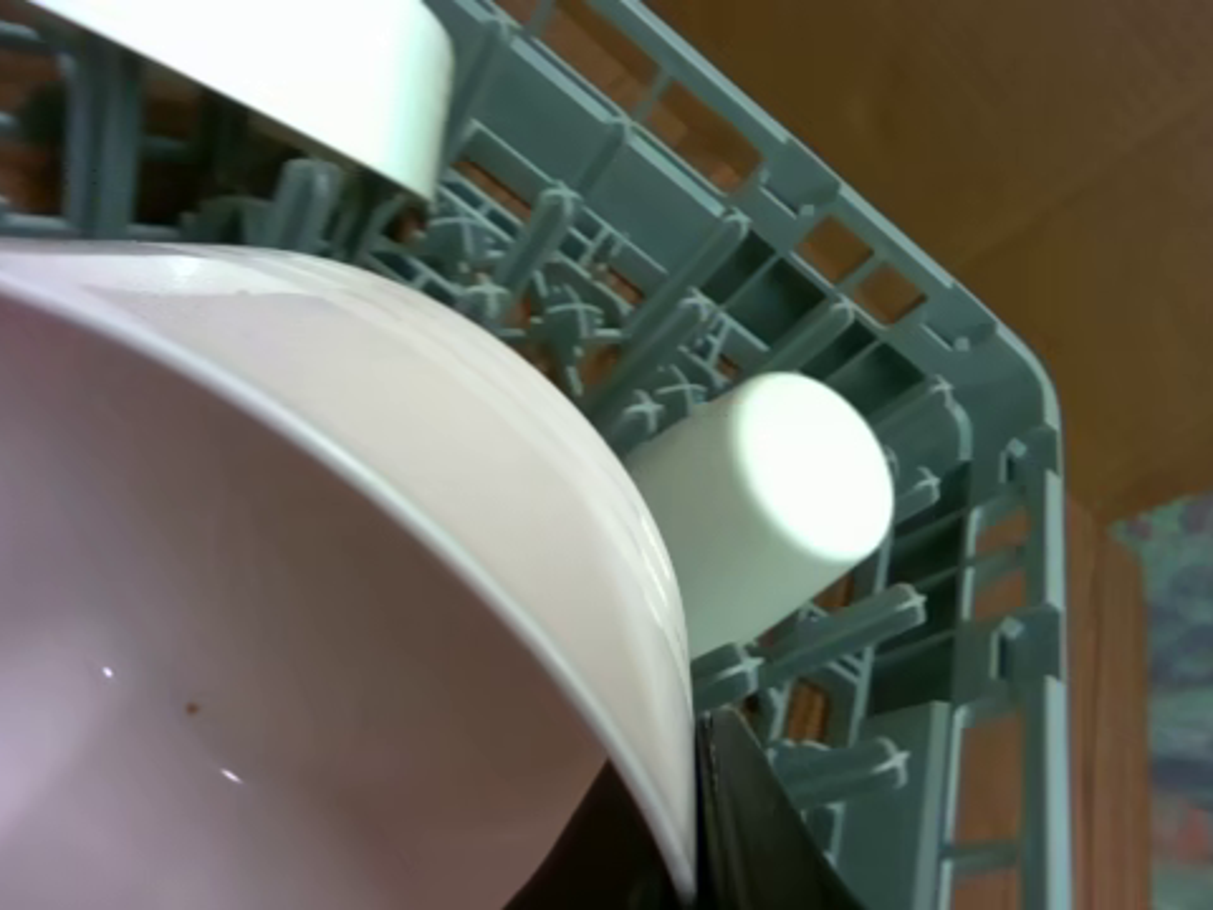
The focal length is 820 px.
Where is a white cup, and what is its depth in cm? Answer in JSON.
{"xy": [761, 479], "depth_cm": 21.1}
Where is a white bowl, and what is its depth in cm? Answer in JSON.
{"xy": [284, 645], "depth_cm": 12.0}
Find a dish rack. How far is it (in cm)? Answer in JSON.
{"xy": [645, 236], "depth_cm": 35.2}
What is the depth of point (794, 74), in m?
0.444
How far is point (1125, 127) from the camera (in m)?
0.403
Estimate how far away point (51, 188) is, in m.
0.244
